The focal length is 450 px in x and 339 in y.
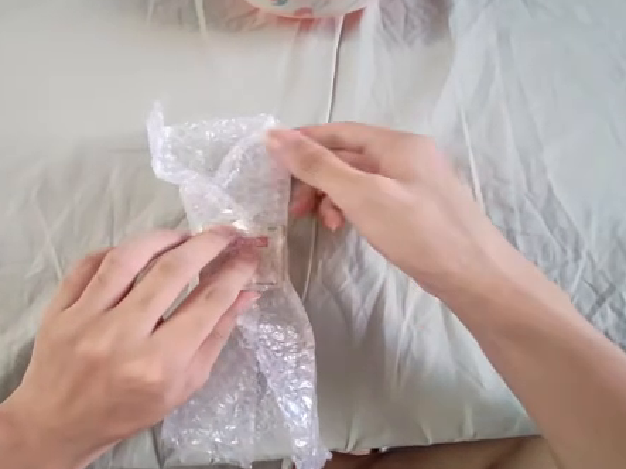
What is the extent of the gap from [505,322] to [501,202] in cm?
14.2

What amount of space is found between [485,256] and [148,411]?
0.16 meters

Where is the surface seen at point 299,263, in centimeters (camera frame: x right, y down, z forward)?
(-1.0, 2.3, 27.7)

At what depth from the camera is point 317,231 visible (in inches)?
11.17

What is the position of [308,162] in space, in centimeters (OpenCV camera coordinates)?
(-0.4, -4.2, 20.6)

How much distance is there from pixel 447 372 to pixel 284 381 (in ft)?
0.39

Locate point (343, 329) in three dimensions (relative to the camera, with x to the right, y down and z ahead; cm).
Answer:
(1.6, 7.6, 27.6)

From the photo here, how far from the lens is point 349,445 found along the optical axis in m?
0.26

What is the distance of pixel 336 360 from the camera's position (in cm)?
27.2

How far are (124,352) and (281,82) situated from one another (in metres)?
0.24

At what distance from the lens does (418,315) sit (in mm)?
292

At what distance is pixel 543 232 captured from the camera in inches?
12.58

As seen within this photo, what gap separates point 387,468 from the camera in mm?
491

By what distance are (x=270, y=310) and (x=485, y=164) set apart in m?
0.19

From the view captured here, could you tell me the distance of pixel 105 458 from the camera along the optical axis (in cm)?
22.4

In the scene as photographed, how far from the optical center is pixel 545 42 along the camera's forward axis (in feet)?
1.14

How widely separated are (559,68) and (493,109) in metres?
0.06

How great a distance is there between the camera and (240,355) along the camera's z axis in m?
0.21
